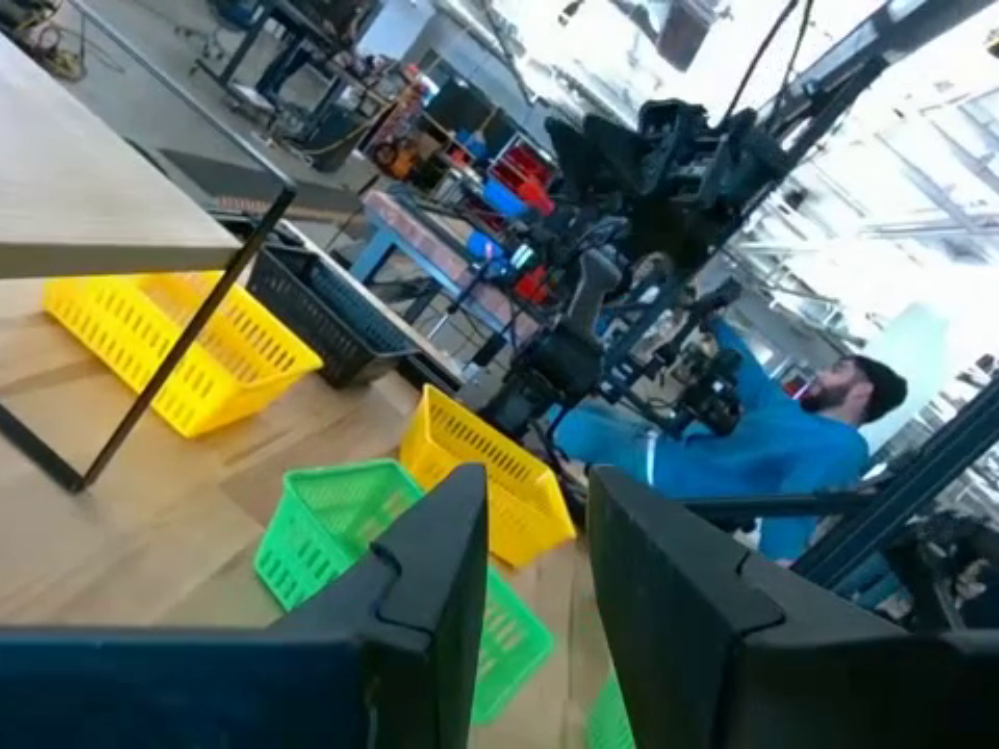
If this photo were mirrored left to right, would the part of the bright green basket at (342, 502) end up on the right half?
yes
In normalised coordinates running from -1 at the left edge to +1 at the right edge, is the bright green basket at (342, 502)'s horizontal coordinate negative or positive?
negative
